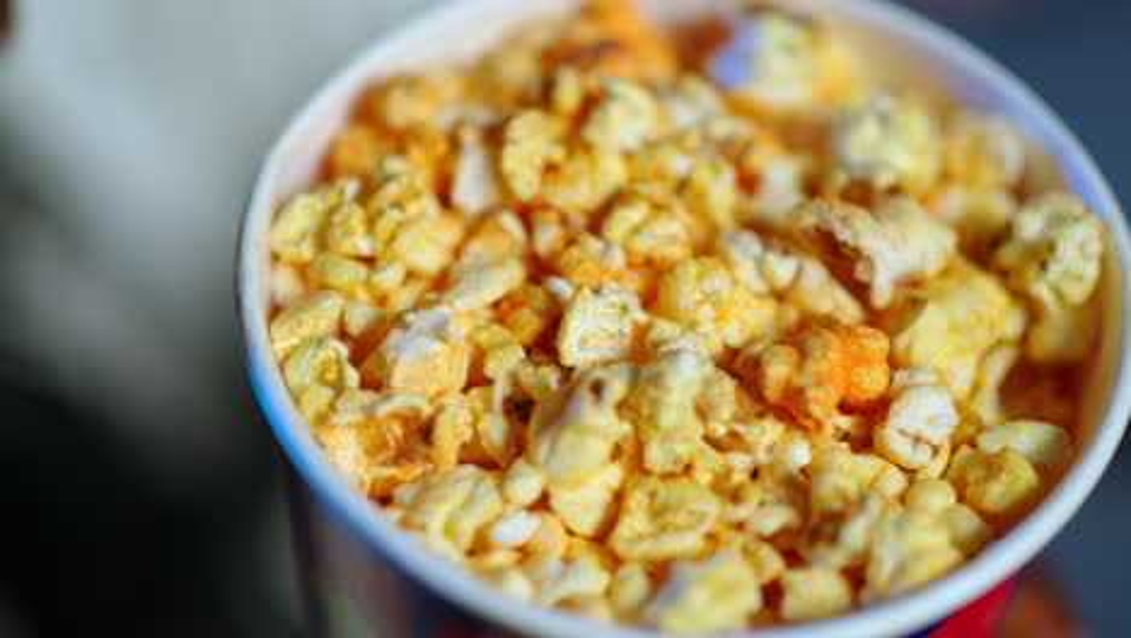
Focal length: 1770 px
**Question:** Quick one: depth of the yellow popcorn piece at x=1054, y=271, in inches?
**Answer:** It's roughly 13.1 inches from the lens.

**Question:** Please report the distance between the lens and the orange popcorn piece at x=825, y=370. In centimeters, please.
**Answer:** 30.9 centimeters.

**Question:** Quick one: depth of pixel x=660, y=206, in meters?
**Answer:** It's about 0.342 meters away.

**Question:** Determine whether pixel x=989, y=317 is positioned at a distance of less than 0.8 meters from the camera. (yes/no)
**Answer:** yes

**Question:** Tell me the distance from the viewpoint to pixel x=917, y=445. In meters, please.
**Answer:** Depth: 0.310 meters.

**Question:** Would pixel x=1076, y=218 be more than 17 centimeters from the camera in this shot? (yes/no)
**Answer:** yes

